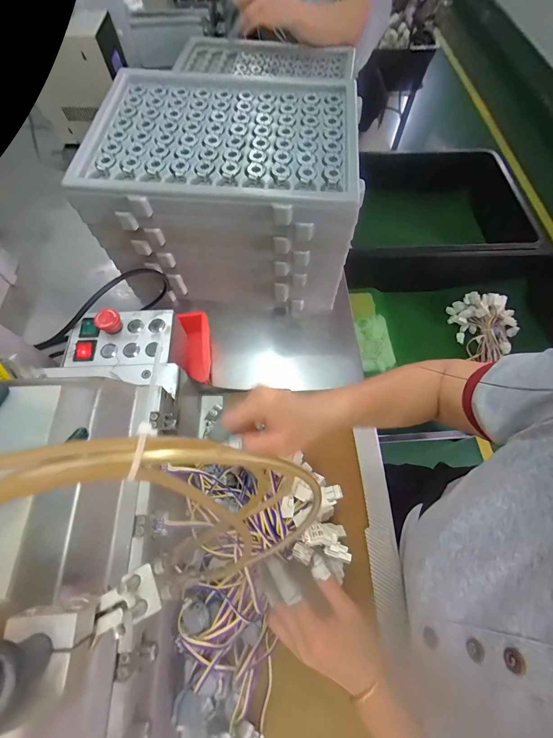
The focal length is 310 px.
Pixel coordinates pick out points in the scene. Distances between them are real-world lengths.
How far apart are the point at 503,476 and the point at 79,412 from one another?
345 millimetres

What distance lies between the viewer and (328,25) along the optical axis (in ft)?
2.09

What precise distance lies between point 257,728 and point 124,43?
1.31 m

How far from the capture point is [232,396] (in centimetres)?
47.3

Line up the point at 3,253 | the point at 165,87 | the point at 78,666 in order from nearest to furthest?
the point at 78,666, the point at 165,87, the point at 3,253

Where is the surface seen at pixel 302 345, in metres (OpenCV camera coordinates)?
(0.065, -0.058, 0.750)

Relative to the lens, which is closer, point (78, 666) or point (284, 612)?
point (78, 666)

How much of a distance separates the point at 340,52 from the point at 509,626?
98.7cm

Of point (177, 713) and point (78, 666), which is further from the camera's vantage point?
point (177, 713)

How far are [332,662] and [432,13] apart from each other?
6.510 ft

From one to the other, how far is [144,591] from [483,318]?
97.5 cm

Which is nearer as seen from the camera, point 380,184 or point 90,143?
point 90,143

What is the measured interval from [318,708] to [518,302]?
1091 millimetres

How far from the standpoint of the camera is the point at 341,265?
1.626ft

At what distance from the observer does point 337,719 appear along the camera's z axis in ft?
1.15

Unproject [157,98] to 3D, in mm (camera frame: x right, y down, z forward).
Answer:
(-193, -440, 498)

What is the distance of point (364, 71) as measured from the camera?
1040 mm

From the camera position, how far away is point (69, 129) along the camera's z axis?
76.5 centimetres

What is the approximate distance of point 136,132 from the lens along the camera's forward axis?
0.46 m

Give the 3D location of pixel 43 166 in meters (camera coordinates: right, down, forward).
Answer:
(-0.655, -0.568, 0.858)

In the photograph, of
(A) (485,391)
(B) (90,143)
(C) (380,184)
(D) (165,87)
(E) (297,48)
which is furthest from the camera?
(C) (380,184)

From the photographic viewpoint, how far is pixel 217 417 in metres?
0.45

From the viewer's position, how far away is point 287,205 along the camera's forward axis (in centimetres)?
39.9
